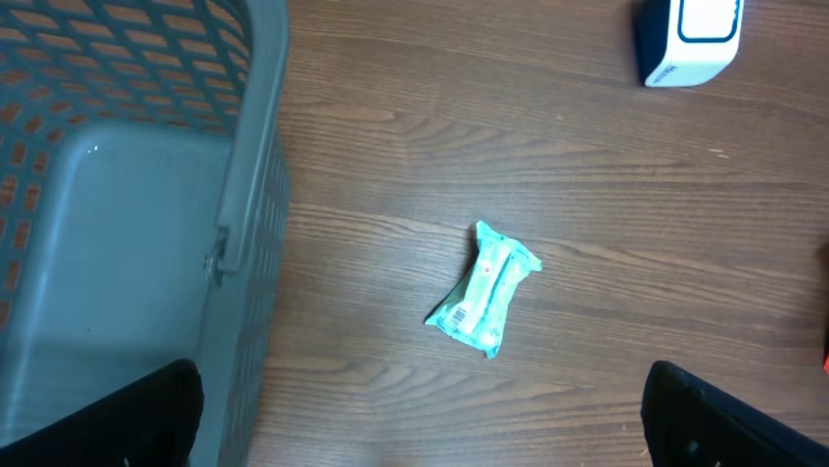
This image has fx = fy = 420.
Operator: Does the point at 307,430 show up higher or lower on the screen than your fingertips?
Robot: Lower
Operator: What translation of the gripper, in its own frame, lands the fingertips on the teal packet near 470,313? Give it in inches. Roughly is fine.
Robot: right: 2, then down: 8, then forward: 11
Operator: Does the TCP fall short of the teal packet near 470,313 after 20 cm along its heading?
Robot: Yes
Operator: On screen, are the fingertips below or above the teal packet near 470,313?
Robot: Below
